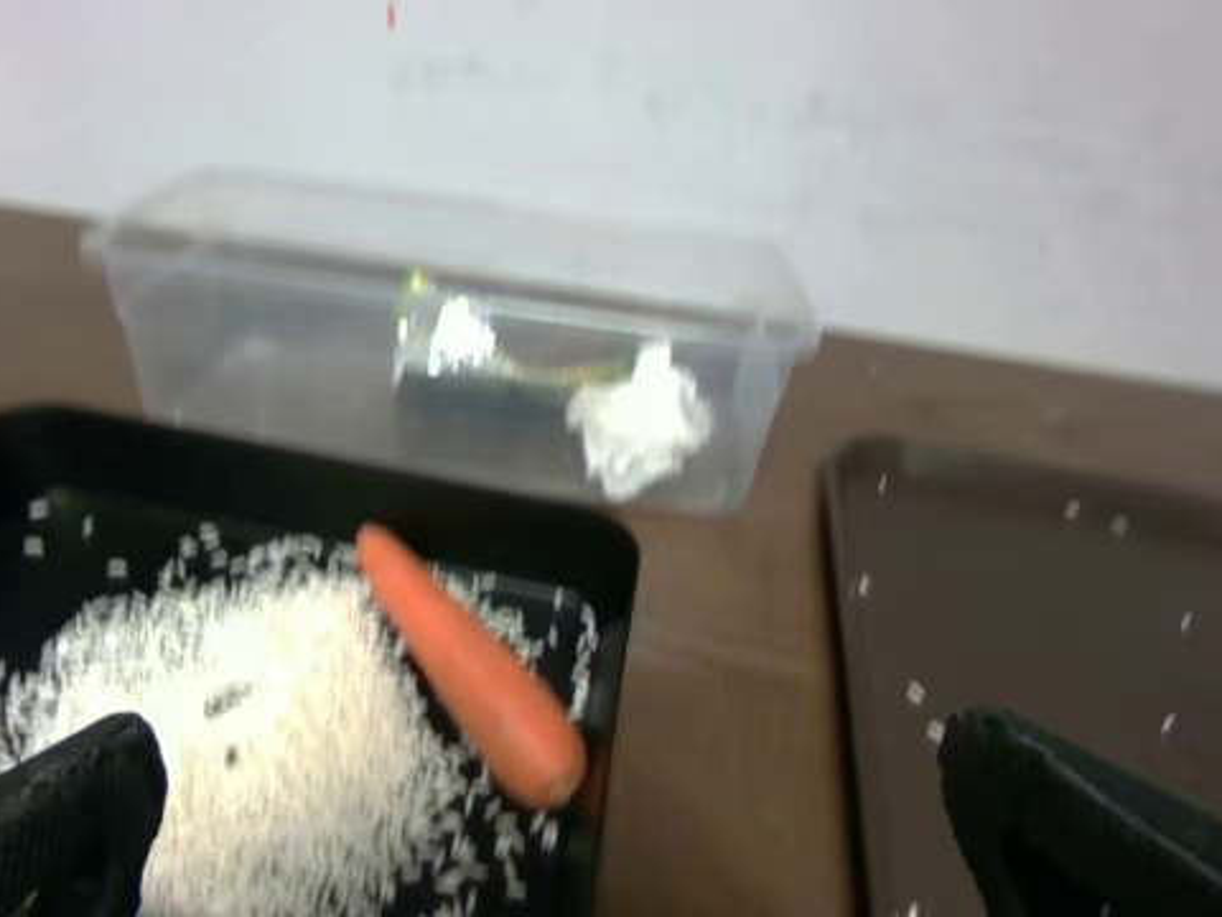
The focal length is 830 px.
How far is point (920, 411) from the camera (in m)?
0.516
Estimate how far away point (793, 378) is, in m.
0.534
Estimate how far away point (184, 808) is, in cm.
24.4
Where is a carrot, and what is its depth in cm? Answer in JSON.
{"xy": [507, 711], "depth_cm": 25.9}
